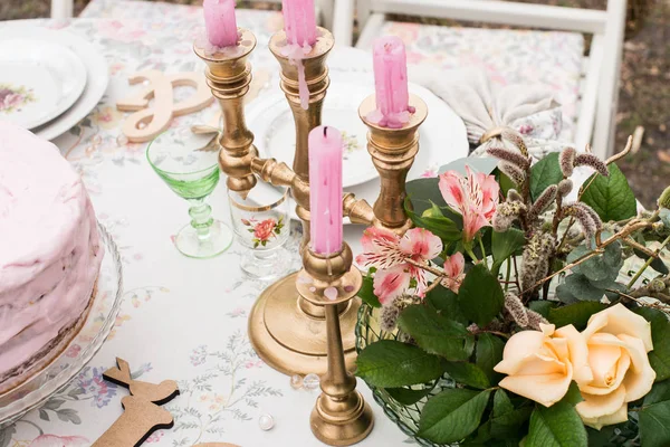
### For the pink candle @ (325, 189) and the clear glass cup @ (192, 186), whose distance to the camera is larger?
the clear glass cup

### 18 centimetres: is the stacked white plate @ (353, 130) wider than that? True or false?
true

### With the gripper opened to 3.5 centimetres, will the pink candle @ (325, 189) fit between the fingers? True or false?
true

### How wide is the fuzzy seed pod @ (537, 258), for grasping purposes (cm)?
approx. 2.0 centimetres

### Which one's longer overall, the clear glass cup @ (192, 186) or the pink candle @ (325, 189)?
the clear glass cup

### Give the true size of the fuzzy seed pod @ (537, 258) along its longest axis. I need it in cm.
approx. 4.4 centimetres

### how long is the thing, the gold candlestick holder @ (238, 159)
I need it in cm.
approx. 30.0 centimetres

